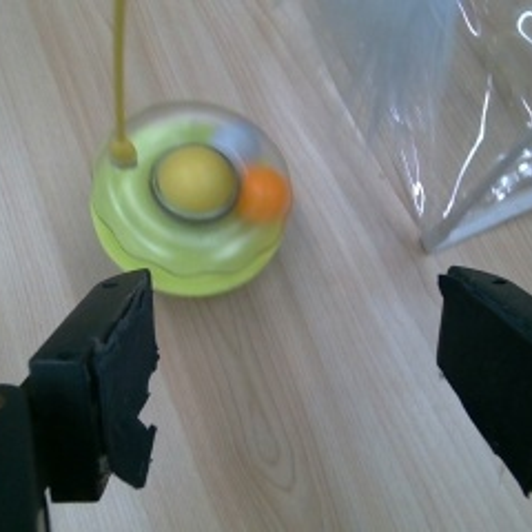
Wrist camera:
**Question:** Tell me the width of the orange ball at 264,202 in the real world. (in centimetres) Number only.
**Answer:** 2.3

